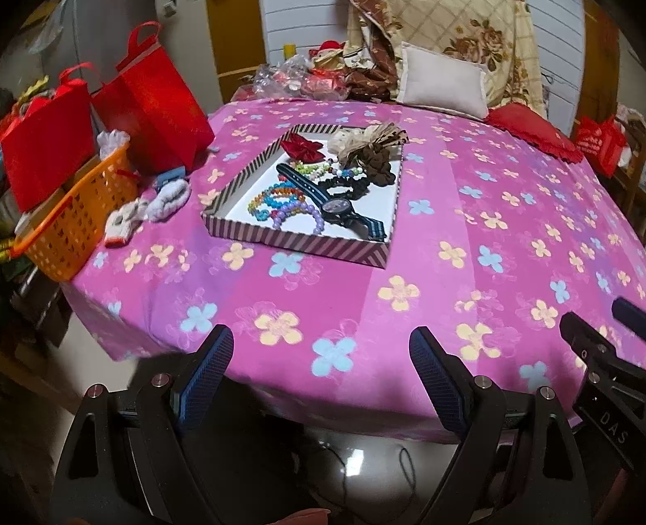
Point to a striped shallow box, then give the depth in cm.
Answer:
(297,243), 26.7 cm

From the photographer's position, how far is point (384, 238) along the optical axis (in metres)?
0.26

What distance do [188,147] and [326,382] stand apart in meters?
0.47

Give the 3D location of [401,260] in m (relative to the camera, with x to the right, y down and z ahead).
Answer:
(0.086, -0.002, 0.267)

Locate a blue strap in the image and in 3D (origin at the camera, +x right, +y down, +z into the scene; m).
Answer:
[338, 208], at (0.020, -0.067, 0.307)

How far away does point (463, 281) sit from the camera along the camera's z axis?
243 mm

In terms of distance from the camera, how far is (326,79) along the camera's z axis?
857 millimetres

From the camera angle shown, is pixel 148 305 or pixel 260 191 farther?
pixel 260 191

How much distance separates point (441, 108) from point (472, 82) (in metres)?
0.25

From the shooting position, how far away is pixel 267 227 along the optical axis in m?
0.26

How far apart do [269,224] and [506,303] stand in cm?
29.8

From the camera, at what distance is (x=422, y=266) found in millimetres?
260

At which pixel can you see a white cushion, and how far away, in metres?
(442,85), 0.788 metres

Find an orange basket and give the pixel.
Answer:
(73, 218)

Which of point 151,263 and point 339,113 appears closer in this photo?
point 151,263

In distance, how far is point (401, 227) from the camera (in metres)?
0.30

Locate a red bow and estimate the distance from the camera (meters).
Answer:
(302, 146), 0.432 meters

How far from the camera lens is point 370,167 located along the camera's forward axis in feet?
1.18

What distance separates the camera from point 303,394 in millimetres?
183

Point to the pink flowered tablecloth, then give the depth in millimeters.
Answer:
(469,226), 301 millimeters

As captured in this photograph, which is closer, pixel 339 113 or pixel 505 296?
pixel 505 296

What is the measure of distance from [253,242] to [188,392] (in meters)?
0.24

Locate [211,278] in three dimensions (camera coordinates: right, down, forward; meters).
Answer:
(-0.125, 0.018, 0.264)
